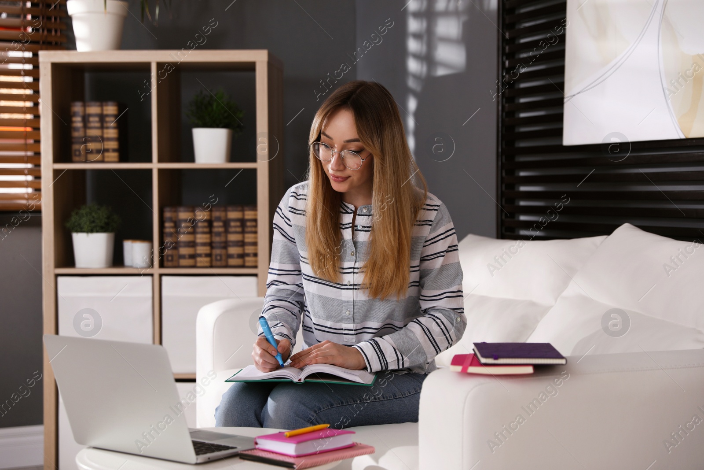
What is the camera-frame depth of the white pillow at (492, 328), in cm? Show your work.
Edge pixels: (436, 365), (549, 307)
Actual size across the view ≈ 35.0 cm
Apparent size = sqrt((549 - 436)^2 + (365 - 307)^2) = 127 px
Focal length ≈ 680 px
Distance = focal length * actual size / apparent size = 680 * 35.0 / 127 = 187.4 cm
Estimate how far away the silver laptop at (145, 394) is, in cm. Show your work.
Edge pixels: (45, 335), (252, 447)
Actual size across the view ≈ 36.6 cm
Apparent size = sqrt((252 - 45)^2 + (447 - 335)^2) = 235 px
Distance = focal length * actual size / apparent size = 680 * 36.6 / 235 = 105.9 cm
